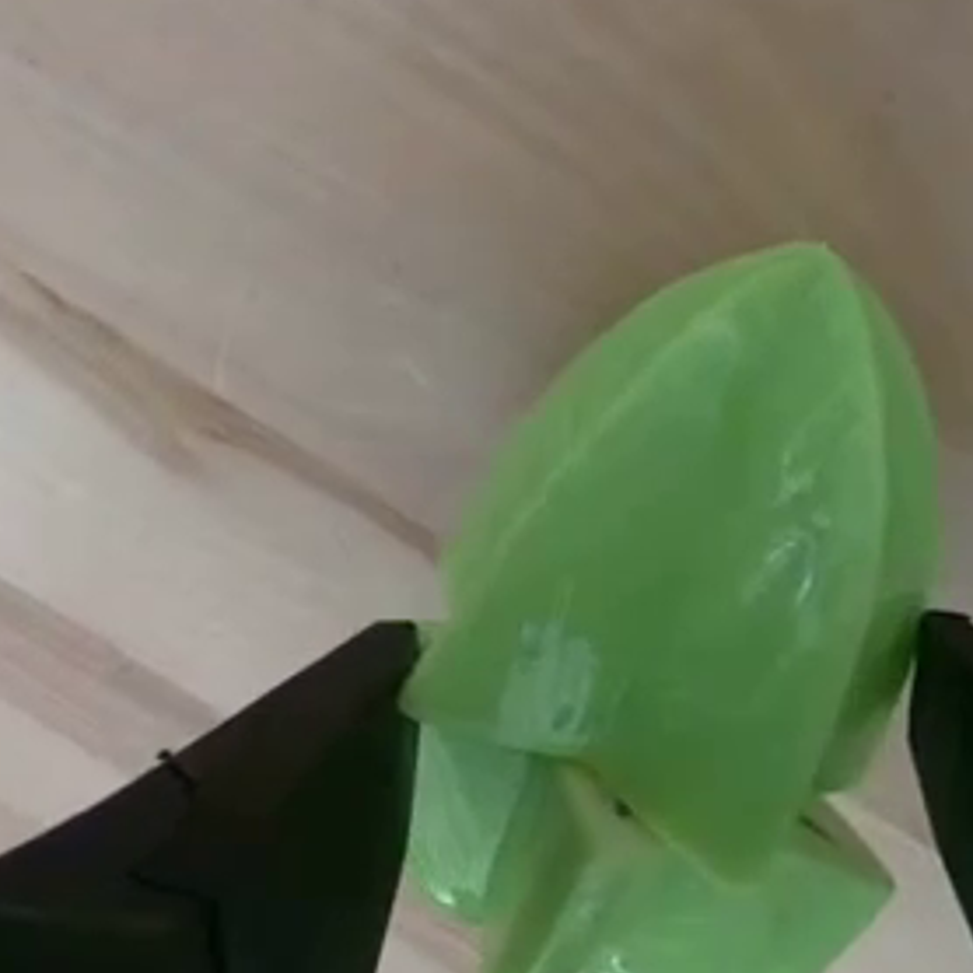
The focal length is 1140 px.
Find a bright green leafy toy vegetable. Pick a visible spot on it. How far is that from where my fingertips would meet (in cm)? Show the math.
Where the fingertips would meet: pixel (657, 665), depth ≈ 10.9 cm
Bright green leafy toy vegetable: pixel (691, 558), depth ≈ 9.7 cm
Forward = object depth − fingertip depth = 9.7 − 10.9 = -1.2 cm
Right of the fingertips ≈ 0.2 cm
Down from the fingertips ≈ -1.1 cm
Total distance = √(forward² + right² + down²) = √((-1.2)² + 0.2² + (-1.1)²) = 1.6 cm
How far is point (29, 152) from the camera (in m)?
0.122
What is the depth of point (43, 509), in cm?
14.9
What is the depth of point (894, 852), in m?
0.151
